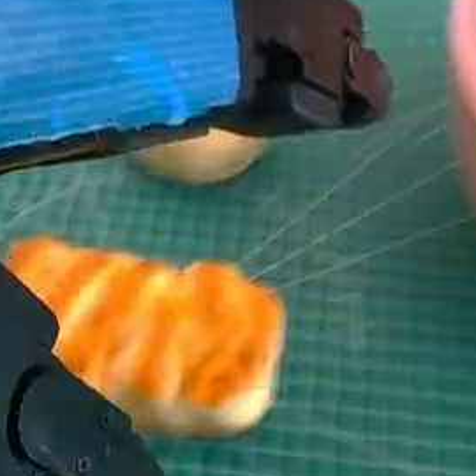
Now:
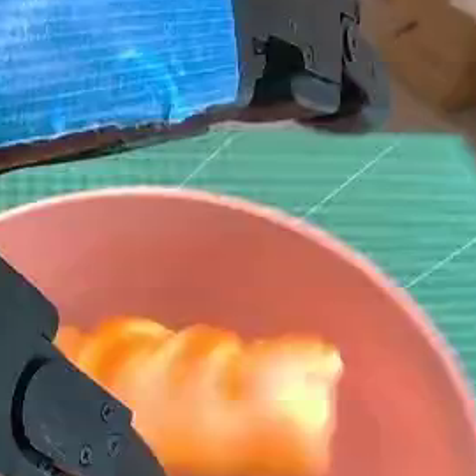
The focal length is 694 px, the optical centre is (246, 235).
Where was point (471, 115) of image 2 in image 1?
out of view
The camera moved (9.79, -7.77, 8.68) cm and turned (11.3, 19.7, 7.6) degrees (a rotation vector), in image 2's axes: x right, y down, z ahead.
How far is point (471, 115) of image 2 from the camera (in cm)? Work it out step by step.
Match in image 1: out of view, so can't triangulate
Depth ≈ 191.5 cm
